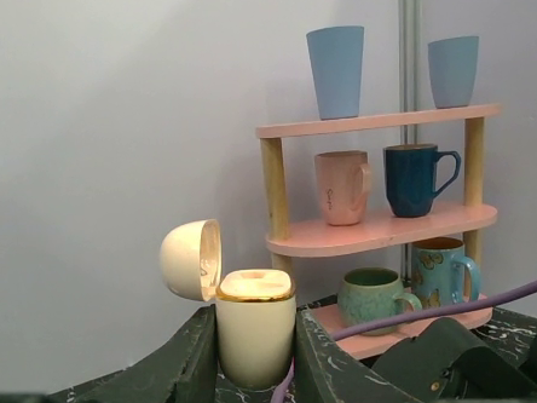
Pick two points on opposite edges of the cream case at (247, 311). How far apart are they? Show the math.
True size ≈ 4.8 cm
Opposite edges: (189, 223), (287, 370)
Apparent size = √((287 - 189)² + (370 - 223)²) = 177 px
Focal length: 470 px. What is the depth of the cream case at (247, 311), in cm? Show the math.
Depth = focal length × true size / apparent size = 470 × 4.8 / 177 = 12.7 cm
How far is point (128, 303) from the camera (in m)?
0.758
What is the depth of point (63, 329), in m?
0.709
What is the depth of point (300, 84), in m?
0.851
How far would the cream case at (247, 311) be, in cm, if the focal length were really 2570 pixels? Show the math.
Depth = focal length × true size / apparent size = 2570 × 4.8 / 177 = 69.7 cm
